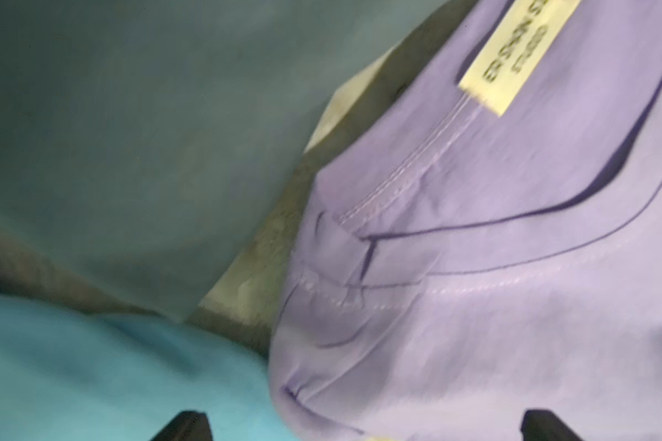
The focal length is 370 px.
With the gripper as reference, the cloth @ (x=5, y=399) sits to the left.
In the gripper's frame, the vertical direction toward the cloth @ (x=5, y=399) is down.
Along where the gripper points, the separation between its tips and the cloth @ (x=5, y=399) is 2.4 cm.
